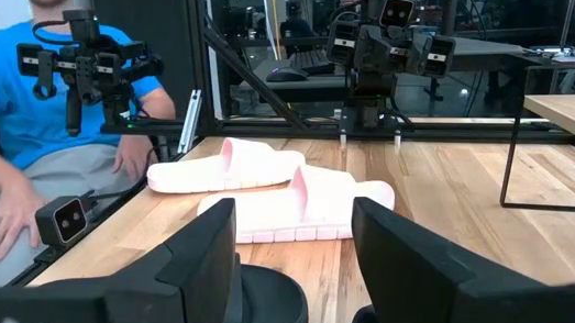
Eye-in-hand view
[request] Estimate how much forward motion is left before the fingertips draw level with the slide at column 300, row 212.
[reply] Approx. 271 millimeters.
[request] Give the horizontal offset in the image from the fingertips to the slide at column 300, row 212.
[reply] 30 millimeters right, roughly.
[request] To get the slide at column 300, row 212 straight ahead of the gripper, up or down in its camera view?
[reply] Go down.
